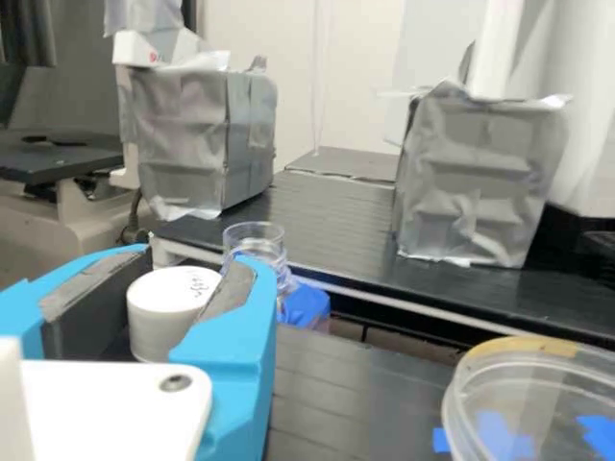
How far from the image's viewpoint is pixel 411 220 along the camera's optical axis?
297 mm

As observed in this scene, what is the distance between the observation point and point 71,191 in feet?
1.32

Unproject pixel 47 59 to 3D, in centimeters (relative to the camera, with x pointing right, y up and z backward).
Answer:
(-24.9, 16.2, -40.0)

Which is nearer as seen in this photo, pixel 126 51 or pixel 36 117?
pixel 126 51

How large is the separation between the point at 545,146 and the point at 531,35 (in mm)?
122

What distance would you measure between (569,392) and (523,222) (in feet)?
0.52

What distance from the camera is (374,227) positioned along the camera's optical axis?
364 mm

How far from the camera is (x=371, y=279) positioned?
0.865 feet

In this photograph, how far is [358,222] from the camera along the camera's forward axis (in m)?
0.38

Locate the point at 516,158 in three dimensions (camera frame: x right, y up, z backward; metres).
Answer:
(0.134, 0.047, -0.276)

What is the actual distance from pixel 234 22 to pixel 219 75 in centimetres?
93.0

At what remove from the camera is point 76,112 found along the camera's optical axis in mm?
1114

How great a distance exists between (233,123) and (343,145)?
84.5cm

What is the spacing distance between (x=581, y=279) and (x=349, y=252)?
161mm

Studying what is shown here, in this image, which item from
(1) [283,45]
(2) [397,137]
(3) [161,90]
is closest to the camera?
(3) [161,90]

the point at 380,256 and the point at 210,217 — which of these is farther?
the point at 210,217

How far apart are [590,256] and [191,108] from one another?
33.6 cm

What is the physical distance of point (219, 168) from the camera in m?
0.34

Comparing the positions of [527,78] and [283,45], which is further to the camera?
[283,45]

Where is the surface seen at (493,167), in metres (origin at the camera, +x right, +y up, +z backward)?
(0.121, 0.042, -0.280)

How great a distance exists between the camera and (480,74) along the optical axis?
0.26 metres

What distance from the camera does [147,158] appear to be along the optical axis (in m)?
0.36

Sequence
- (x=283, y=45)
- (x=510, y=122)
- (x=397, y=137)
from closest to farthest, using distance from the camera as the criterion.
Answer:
(x=510, y=122), (x=397, y=137), (x=283, y=45)
